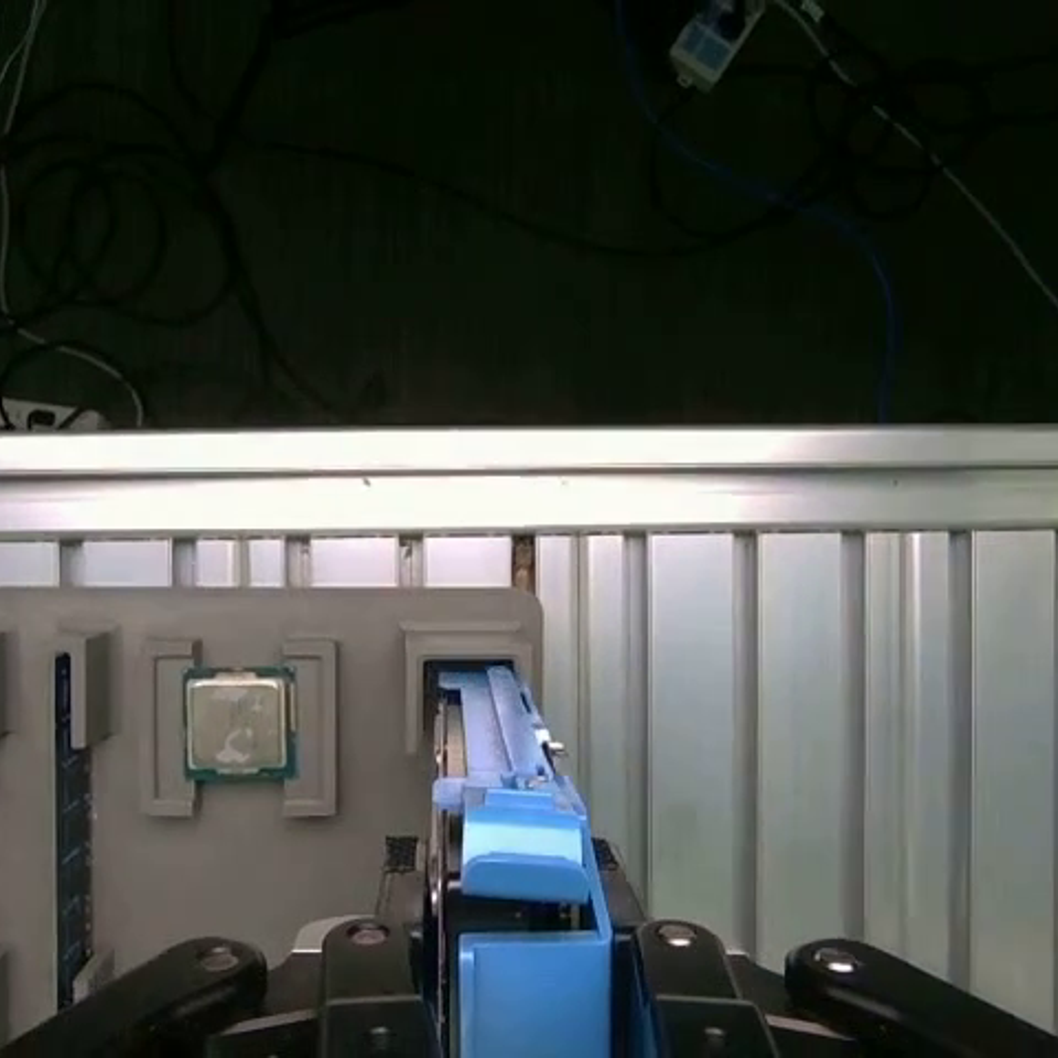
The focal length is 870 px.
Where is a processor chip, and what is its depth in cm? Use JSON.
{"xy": [241, 724], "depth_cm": 28.7}
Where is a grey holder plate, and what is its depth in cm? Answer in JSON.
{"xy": [340, 858], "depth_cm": 30.1}
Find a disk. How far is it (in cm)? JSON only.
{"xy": [490, 741], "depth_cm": 18.9}
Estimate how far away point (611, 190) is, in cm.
114.3
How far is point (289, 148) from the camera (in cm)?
112.8
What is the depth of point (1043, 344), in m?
1.168
